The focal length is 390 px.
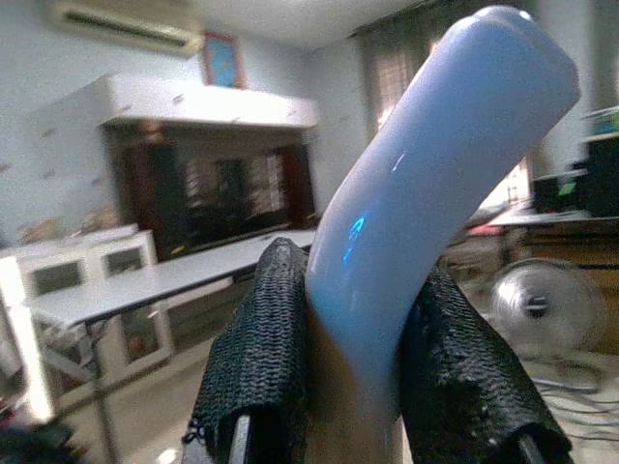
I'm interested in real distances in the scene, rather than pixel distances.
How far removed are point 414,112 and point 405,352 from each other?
43mm

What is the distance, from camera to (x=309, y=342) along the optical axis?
0.242ft

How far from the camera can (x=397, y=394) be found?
7.3cm

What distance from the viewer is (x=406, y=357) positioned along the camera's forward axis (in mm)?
69

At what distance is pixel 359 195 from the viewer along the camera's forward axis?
71mm

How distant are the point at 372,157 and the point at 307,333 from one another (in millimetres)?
35

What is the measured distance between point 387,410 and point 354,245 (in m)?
0.03

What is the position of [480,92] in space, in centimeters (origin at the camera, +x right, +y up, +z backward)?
(2.9, 2.3, -6.6)

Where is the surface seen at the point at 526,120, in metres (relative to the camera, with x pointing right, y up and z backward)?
(0.038, 0.019, -0.068)

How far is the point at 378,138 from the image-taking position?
0.07 metres

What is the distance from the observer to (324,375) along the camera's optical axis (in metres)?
0.07

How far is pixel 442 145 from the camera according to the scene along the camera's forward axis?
0.07 meters

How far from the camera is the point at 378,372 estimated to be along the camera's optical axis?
0.07m

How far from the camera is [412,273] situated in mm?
68

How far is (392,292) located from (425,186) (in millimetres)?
19

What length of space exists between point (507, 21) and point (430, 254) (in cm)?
4.2

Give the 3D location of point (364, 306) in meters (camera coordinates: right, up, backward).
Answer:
(0.009, -0.014, -0.069)
